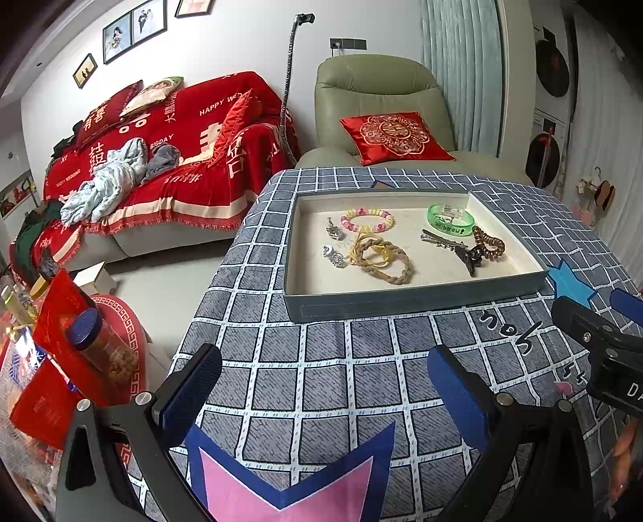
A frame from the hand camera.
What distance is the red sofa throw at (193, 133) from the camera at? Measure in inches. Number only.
47.7
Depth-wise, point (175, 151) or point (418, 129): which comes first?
point (418, 129)
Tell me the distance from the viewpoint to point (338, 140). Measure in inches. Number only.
43.1
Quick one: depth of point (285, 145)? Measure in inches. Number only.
34.2
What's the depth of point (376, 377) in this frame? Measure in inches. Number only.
6.9
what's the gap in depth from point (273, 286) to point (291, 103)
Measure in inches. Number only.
43.1
